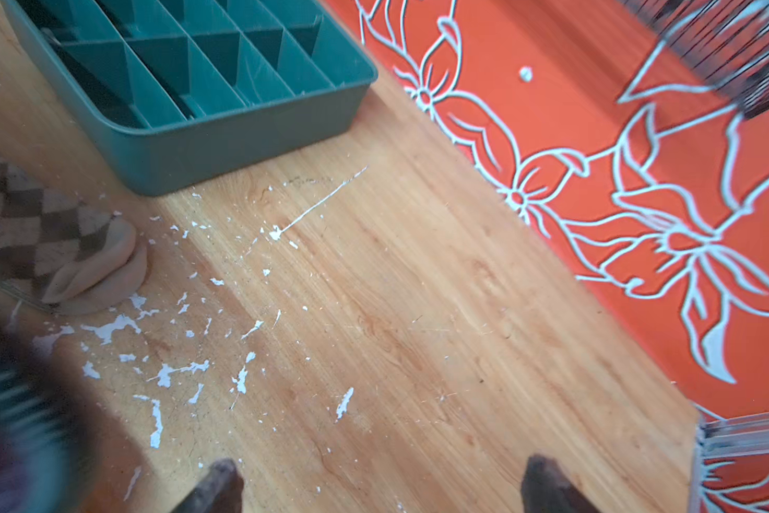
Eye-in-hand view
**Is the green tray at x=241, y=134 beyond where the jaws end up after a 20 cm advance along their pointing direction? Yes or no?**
Yes.

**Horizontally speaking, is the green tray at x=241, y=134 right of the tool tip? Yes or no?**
No.

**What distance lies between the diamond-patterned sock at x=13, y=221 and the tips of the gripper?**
Approx. 344 mm.

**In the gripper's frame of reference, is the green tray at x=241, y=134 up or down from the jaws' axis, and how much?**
49 mm up.

